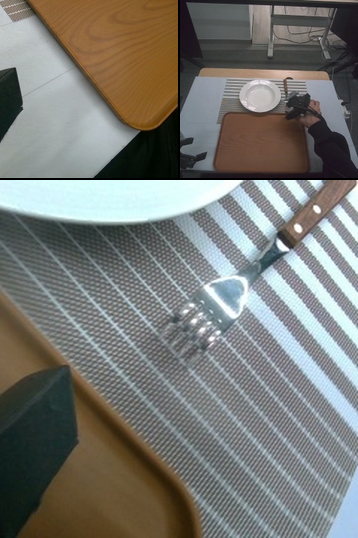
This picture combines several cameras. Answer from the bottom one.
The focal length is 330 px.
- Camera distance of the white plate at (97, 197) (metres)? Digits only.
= 0.117
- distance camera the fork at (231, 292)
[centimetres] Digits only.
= 16.6
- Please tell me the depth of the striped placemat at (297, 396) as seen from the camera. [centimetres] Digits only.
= 16.9
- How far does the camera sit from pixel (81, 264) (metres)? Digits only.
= 0.141
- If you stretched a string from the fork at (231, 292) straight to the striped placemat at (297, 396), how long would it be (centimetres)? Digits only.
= 6.5
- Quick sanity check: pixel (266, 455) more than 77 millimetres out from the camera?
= yes
